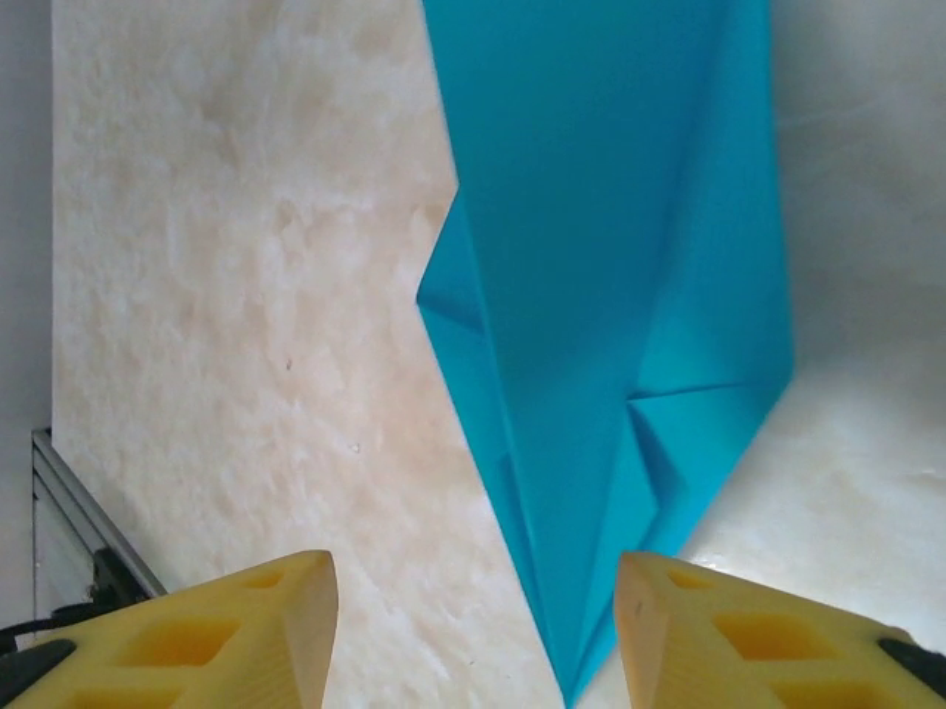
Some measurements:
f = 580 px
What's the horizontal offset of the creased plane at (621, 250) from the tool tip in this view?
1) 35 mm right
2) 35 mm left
1)
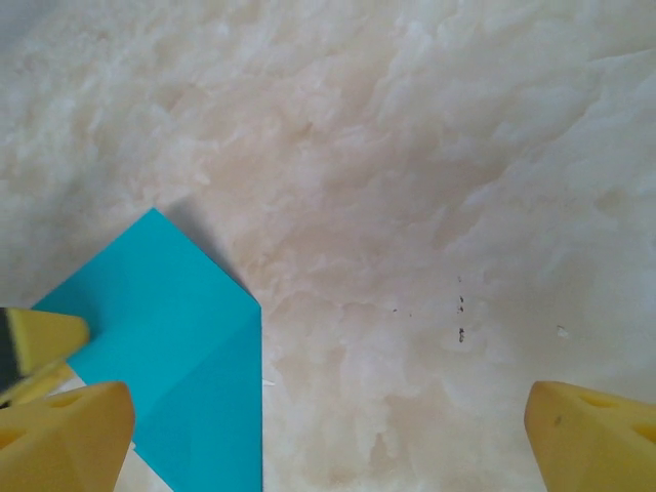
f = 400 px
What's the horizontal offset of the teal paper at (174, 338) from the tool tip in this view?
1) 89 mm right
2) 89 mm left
2)
